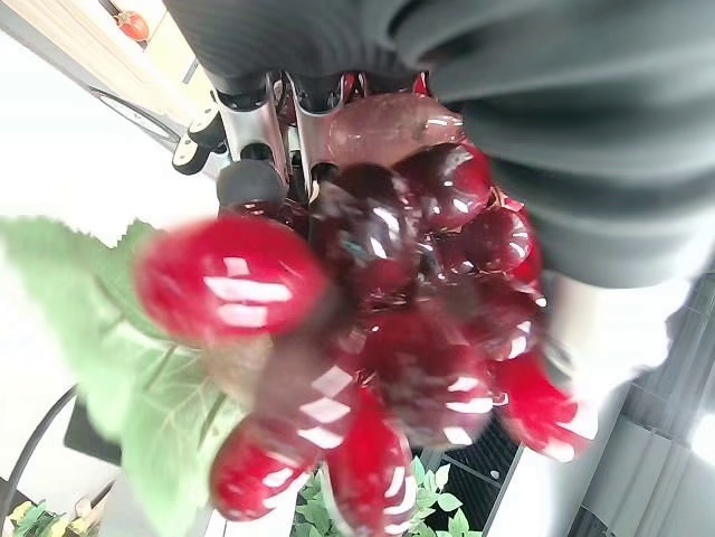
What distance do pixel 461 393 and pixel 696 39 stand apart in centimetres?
6.8

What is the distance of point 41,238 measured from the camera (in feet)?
0.38

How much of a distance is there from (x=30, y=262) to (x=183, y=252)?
3.04 inches

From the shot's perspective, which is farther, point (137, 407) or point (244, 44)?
point (137, 407)

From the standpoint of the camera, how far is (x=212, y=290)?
0.254 feet

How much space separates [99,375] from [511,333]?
0.12 m

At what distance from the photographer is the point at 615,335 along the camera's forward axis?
7.4 cm

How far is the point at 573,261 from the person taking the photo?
0.07m

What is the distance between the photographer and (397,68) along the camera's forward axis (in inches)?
2.93

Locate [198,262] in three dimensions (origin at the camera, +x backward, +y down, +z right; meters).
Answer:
(-0.077, -0.006, -0.037)

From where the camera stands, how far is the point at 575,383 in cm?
8.7

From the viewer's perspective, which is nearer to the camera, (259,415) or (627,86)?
(627,86)

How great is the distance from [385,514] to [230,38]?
0.379 ft

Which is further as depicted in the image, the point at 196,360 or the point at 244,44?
the point at 196,360

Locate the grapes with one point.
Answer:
(380, 291)

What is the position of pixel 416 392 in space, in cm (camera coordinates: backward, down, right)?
(-8.0, 2.4, 1.2)

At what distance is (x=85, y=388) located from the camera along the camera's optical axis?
0.11 m

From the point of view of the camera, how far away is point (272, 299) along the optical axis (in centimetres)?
8.1
